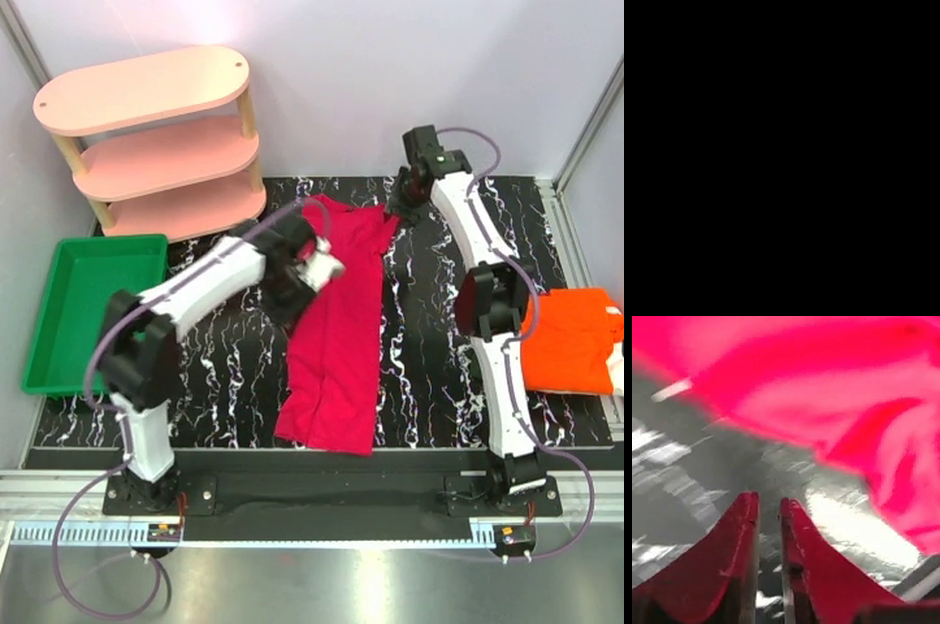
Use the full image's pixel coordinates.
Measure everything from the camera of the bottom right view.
What's the depth to pixel 806,464?

258 millimetres.

Would you say pixel 713,448 or pixel 709,380 is farther from the camera?

Pixel 713,448.

Next, the distance between pixel 806,464 and pixel 793,488.

16 millimetres.

what's the real distance pixel 709,380 to pixel 713,448

42 millimetres.

